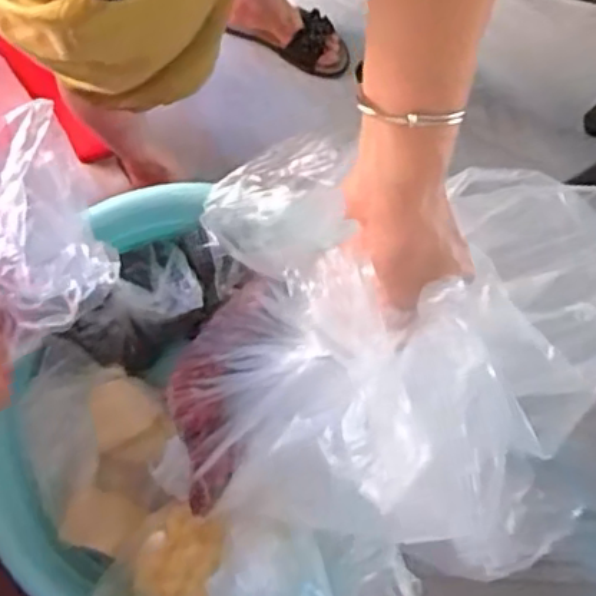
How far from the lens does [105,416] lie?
715mm

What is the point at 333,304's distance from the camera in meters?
0.454

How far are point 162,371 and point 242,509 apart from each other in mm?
186

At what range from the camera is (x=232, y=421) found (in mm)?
609

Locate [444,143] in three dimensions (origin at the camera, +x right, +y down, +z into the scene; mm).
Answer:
(70, -76, 397)

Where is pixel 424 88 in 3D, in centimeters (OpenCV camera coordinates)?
(5.7, -9.8, 37.0)

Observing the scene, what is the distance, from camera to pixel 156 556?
2.159 ft

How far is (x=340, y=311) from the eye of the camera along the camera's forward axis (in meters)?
0.452

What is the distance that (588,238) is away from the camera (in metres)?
0.636

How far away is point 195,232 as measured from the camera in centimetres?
72.3

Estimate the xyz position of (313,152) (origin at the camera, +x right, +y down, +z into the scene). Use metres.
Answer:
(0.011, -0.119, 0.649)

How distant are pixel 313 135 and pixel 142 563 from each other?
0.364m

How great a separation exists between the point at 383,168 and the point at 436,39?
0.249 feet

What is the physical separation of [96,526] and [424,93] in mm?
465

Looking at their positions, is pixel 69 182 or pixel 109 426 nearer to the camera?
pixel 69 182

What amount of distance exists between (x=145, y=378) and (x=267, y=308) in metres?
0.175

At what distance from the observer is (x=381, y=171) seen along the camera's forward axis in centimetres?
41.2

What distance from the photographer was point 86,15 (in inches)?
18.51

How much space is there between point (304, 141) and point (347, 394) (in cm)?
23.6
